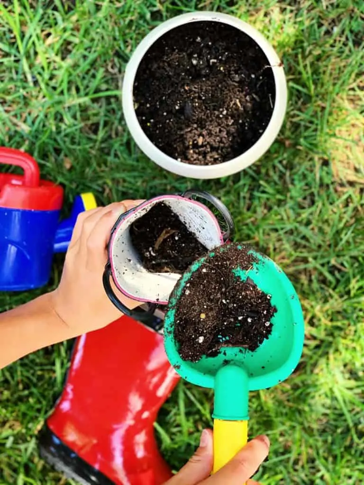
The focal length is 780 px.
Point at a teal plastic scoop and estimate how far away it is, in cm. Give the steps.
Pixel: (241, 361)
Edge pixels: (214, 471), (265, 256)
Size in the image = sqrt((265 - 214)^2 + (471 - 256)^2) = 221 px
Physical size: about 20.6 cm
Depth = focal length * physical size / size in the image = 780 * 20.6 / 221 = 72.7 cm
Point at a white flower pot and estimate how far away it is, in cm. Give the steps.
Pixel: (234, 161)
Edge pixels: (140, 43), (262, 154)
Size in the image = sqrt((262 - 140)^2 + (154 - 43)^2) = 165 px
Physical size: about 18.8 cm
Depth = focal length * physical size / size in the image = 780 * 18.8 / 165 = 88.9 cm
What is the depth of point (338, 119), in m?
0.962
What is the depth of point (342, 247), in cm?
97.2
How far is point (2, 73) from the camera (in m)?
0.974
